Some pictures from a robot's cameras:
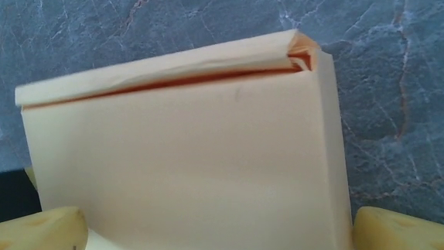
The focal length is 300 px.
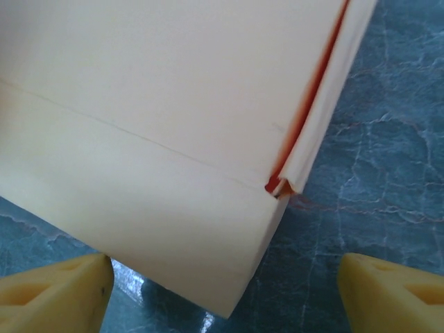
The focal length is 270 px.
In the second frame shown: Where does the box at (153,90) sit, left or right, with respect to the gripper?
left
